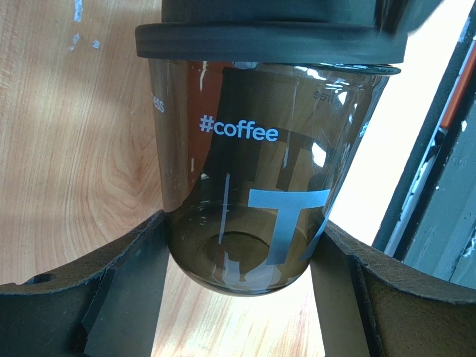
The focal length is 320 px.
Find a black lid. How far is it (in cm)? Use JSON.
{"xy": [282, 31], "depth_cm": 7.2}
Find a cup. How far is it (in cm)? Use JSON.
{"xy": [262, 123], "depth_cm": 8.6}
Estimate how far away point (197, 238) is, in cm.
11.2
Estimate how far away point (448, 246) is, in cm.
26.5
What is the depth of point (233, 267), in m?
0.11
